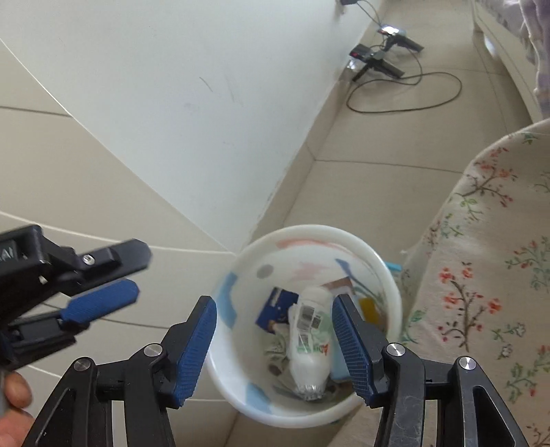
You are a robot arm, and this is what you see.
The z-distance from the camera to pixel column 210, row 244 is 357 mm.
The estimated depth of pixel column 304, row 426 from the camera is 131 mm.
Seen from the camera, pixel column 165, row 129 lies at a depth of 360 mm.
Seen from the camera, pixel column 87, row 208 lies at a depth of 197 mm.
The camera is separated from pixel column 344, row 240 by 201 mm.
